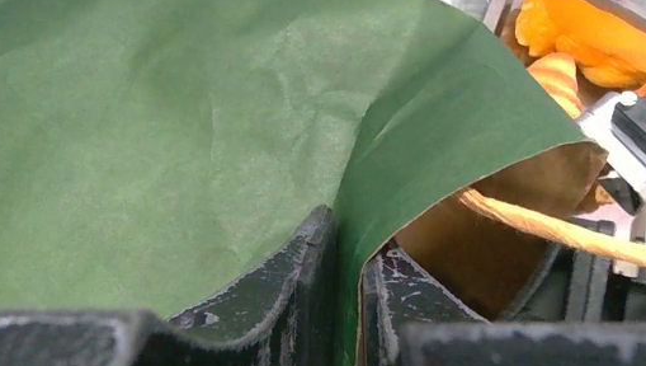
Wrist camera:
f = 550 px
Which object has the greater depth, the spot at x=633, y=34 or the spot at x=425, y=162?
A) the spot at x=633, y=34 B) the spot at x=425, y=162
A) the spot at x=633, y=34
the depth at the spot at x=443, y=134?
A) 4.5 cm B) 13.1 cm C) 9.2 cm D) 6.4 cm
B) 13.1 cm
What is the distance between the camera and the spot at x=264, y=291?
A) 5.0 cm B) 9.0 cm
B) 9.0 cm
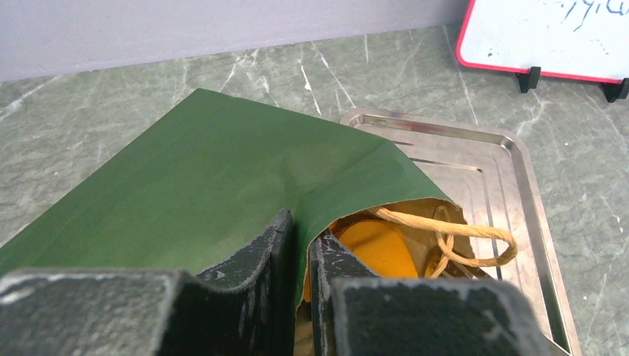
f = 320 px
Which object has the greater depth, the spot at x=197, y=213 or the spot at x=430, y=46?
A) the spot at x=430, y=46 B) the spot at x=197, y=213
A) the spot at x=430, y=46
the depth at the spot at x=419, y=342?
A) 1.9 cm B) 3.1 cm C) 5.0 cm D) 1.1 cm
B) 3.1 cm
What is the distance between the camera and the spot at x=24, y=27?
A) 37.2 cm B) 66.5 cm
A) 37.2 cm
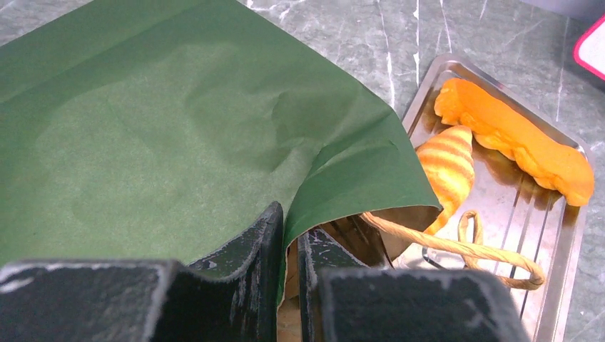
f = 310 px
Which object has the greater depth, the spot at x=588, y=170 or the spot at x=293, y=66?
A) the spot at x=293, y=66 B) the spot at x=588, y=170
B) the spot at x=588, y=170
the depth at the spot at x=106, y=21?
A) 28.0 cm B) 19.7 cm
A) 28.0 cm
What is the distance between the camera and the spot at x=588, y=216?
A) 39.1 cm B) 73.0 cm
A) 39.1 cm
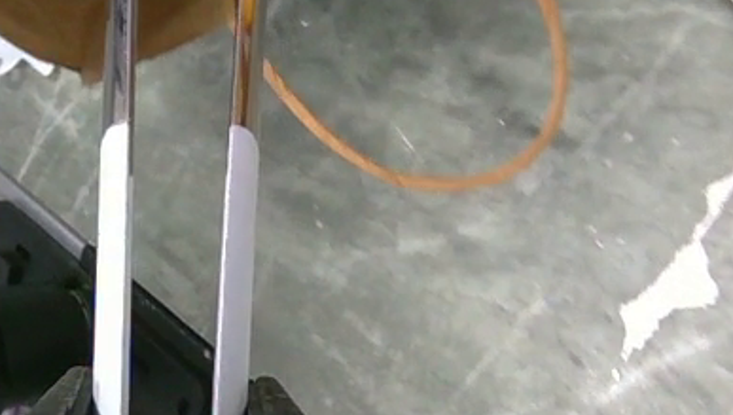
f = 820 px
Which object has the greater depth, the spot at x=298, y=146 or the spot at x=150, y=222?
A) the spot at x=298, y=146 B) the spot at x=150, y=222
B) the spot at x=150, y=222
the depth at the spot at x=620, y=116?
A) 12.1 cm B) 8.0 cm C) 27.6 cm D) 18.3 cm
C) 27.6 cm
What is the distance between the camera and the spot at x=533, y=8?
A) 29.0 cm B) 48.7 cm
A) 29.0 cm
